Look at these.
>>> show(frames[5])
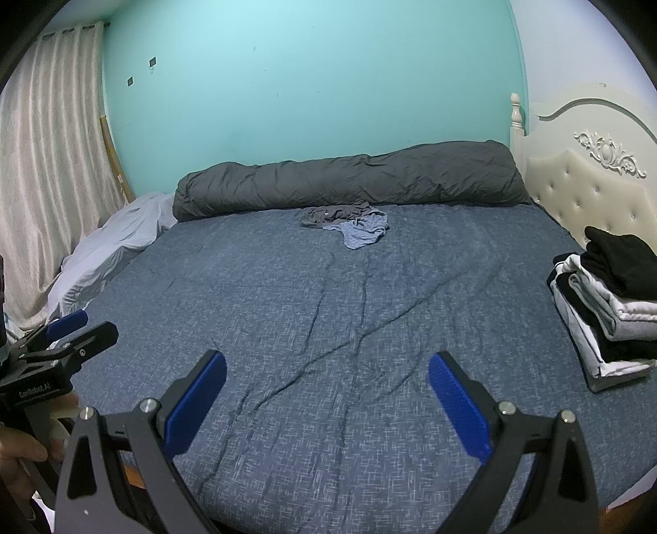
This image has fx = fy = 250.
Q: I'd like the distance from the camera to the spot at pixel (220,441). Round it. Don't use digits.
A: Fourteen inches
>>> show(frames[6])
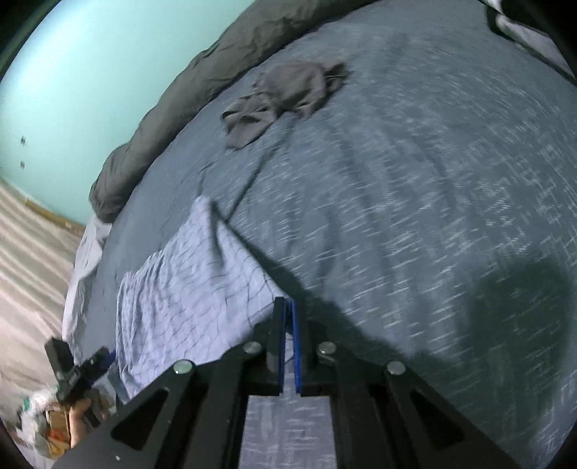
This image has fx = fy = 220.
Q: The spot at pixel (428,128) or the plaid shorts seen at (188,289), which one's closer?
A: The spot at pixel (428,128)
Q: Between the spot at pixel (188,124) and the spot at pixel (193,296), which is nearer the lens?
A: The spot at pixel (193,296)
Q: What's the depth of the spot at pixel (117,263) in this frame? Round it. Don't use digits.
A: Twenty-three inches
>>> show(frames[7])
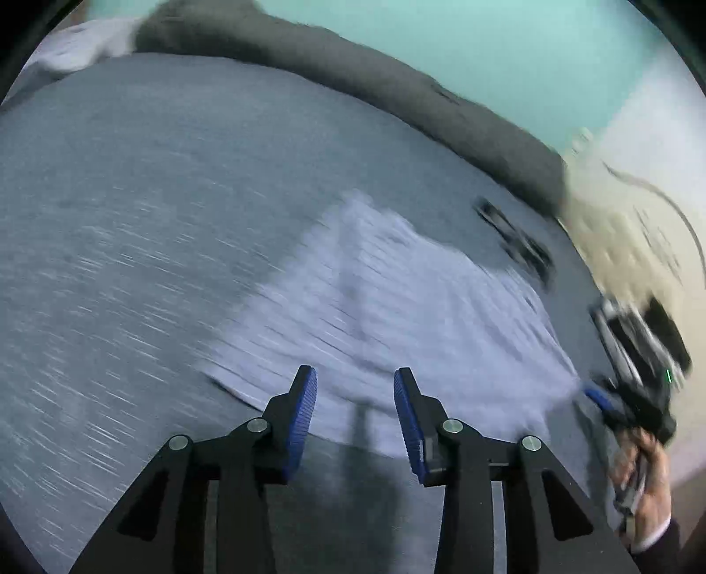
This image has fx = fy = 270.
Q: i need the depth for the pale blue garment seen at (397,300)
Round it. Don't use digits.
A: Nine inches
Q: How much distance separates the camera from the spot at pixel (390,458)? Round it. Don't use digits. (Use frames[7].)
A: Six inches
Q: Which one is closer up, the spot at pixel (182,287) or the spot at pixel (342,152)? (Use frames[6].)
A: The spot at pixel (342,152)
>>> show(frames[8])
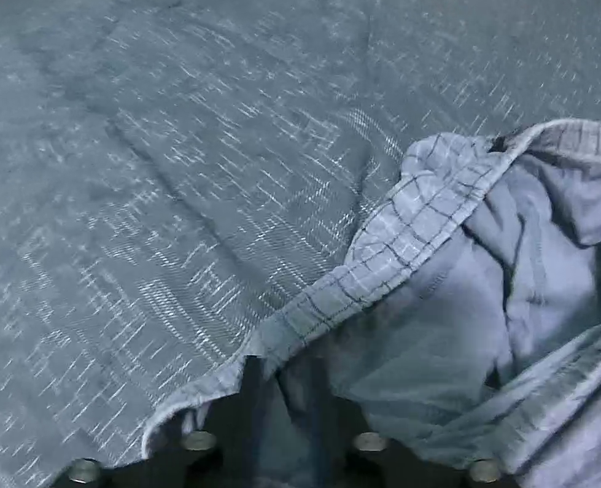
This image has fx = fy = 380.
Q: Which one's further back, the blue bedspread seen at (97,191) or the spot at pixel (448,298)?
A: The blue bedspread seen at (97,191)
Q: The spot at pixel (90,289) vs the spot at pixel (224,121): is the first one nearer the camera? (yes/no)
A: Yes
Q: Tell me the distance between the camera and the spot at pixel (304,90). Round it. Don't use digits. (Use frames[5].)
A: Forty-two inches
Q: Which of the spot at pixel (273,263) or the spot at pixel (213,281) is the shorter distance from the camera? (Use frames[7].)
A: The spot at pixel (213,281)
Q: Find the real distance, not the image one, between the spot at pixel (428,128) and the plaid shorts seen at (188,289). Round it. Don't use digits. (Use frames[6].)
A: Ten inches
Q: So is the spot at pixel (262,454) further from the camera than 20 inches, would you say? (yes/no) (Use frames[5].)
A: No
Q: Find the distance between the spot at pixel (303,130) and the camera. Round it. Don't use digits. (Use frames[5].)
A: Forty-seven inches
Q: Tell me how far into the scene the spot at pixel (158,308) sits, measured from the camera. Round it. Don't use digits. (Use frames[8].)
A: Six inches
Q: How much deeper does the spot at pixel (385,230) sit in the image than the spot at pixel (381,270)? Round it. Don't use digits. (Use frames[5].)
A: Seven inches
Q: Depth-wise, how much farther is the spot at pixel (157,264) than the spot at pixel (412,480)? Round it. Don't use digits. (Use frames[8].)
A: Five inches
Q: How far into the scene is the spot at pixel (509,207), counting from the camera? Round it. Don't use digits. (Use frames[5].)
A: Thirty-five inches
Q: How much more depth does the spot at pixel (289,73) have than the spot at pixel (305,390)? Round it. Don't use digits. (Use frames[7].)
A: Eighteen inches
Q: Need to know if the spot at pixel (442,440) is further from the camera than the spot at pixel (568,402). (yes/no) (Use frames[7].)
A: No
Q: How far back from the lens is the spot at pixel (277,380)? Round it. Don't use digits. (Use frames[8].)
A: Five inches
